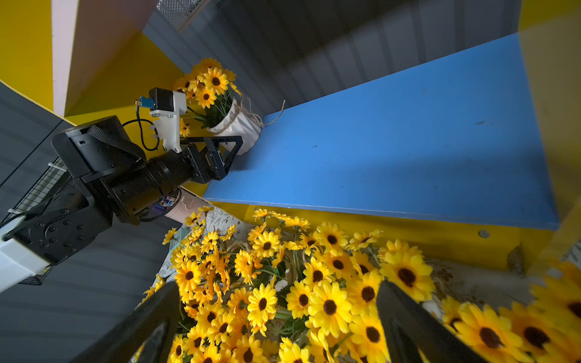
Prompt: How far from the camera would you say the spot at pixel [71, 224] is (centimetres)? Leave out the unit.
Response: 23.6

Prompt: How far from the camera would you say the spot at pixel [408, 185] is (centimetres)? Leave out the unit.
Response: 21.3

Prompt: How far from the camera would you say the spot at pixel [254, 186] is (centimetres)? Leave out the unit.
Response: 36.0

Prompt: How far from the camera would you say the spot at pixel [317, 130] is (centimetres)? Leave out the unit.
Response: 33.5

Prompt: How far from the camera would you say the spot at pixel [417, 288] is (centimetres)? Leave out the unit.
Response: 15.9

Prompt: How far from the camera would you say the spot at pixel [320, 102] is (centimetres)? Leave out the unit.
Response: 36.2

